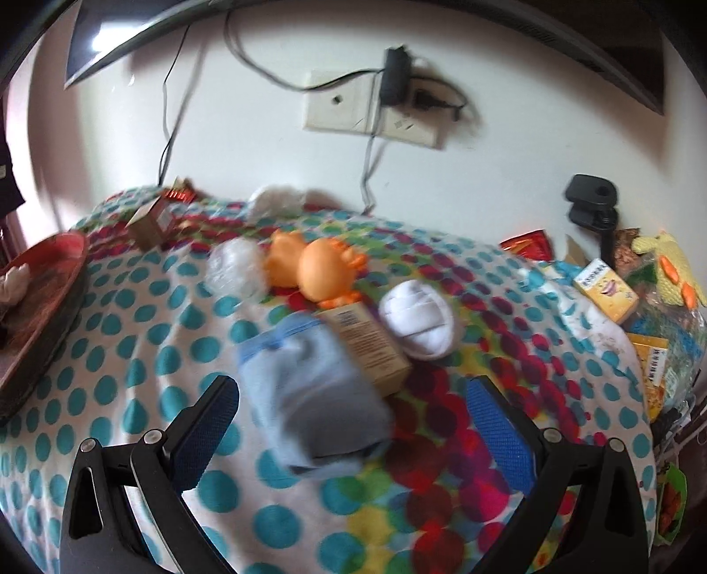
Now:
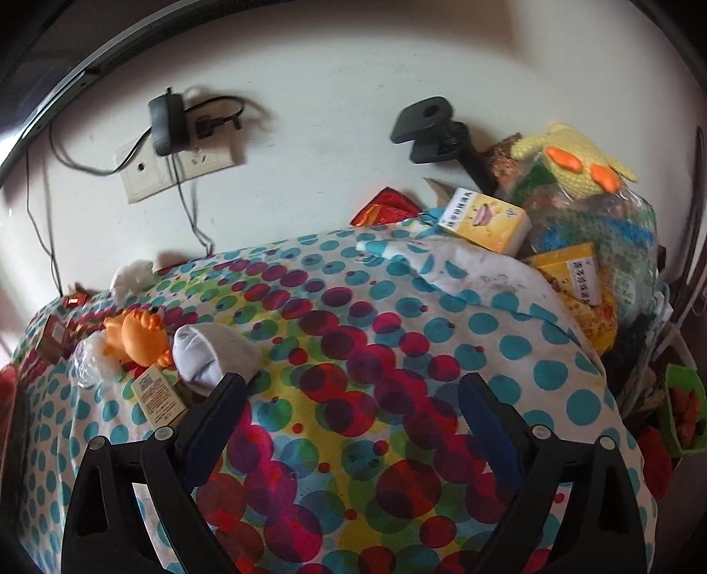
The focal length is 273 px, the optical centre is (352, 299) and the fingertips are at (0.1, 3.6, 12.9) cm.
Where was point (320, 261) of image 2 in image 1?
[481, 267]
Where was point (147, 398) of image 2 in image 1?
[350, 337]
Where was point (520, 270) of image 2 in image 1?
[624, 339]
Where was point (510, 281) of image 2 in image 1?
[616, 345]
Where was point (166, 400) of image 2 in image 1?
[381, 349]
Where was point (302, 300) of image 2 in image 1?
[476, 297]
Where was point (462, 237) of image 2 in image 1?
[590, 297]
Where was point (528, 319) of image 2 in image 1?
[622, 376]
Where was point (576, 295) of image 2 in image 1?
[646, 373]
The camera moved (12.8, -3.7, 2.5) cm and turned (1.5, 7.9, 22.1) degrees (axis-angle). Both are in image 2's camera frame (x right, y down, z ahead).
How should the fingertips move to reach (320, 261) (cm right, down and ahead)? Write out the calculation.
Match in image 1: (481, 267)
Lens distortion: too large to triangulate
Estimated depth ~ 30.1 cm
Right of the camera = (x - centre x) * depth / focal length = (320 - 352) * 30.1 / 273 = -3.5 cm
Down from the camera = (y - centre y) * depth / focal length = (261 - 299) * 30.1 / 273 = -4.2 cm
From the fingertips = (right, down, depth) - fingertips = (-3.5, -4.2, 30.1) - (0.1, 3.6, 12.9) = (-3.6, -7.8, 17.2) cm
Between the fingers? no
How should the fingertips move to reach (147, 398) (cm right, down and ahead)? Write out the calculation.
Match in image 1: (350, 337)
Lens distortion: too large to triangulate
Estimated depth ~ 13.8 cm
Right of the camera ~ -14.0 cm
Down from the camera ~ 6.7 cm
From the fingertips = (right, down, depth) - fingertips = (-14.0, 6.7, 13.8) - (0.1, 3.6, 12.9) = (-14.1, 3.1, 0.9) cm
Between the fingers? no
